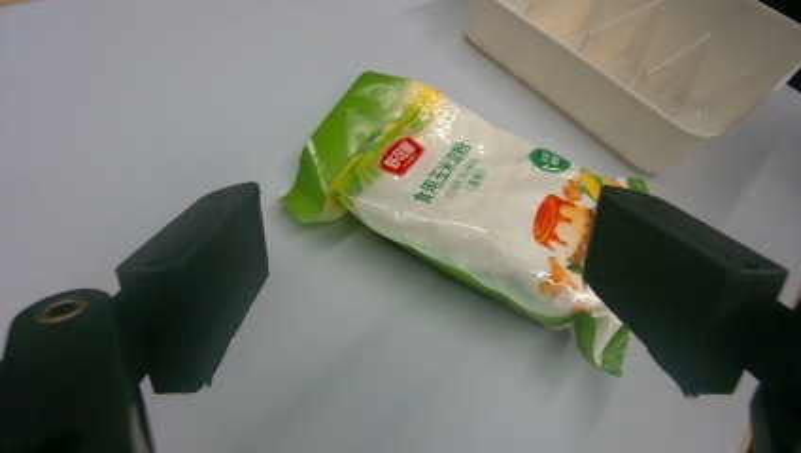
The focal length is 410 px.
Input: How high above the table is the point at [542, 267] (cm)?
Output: It's 3.8 cm up.
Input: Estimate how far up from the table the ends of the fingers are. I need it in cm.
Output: The drop is 10.4 cm.
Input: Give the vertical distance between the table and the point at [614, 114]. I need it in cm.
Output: It's 3.2 cm up.
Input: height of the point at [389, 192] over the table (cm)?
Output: It's 2.5 cm up.
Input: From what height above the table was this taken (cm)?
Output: It's 19.6 cm up.
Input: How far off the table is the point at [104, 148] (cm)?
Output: It's 0.0 cm up.
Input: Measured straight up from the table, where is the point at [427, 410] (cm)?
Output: Its height is 0.0 cm.
